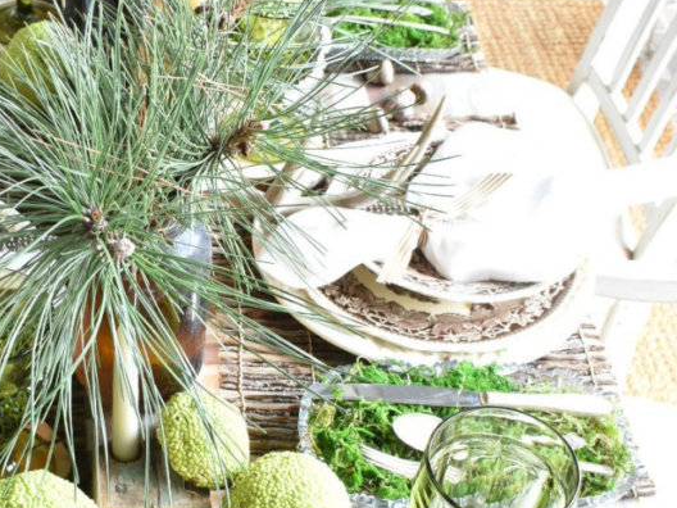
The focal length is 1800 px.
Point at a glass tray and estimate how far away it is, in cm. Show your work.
Location: (513, 375)
Opposite edges: (298, 420), (628, 427)
Size in pixels = sqrt((628 - 298)^2 + (427 - 420)^2) = 330 px
Real size: about 22.9 cm
Depth = focal length * real size / size in pixels = 1800 * 22.9 / 330 = 124.9 cm
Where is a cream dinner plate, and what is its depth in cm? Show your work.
Location: (435, 349)
Opposite edges: (277, 299), (576, 329)
Size in pixels = sqrt((576 - 277)^2 + (329 - 299)^2) = 301 px
Real size: about 21.4 cm
Depth = focal length * real size / size in pixels = 1800 * 21.4 / 301 = 128.0 cm
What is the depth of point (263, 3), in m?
1.097
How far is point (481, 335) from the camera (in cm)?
129.1
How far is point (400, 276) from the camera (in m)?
1.312
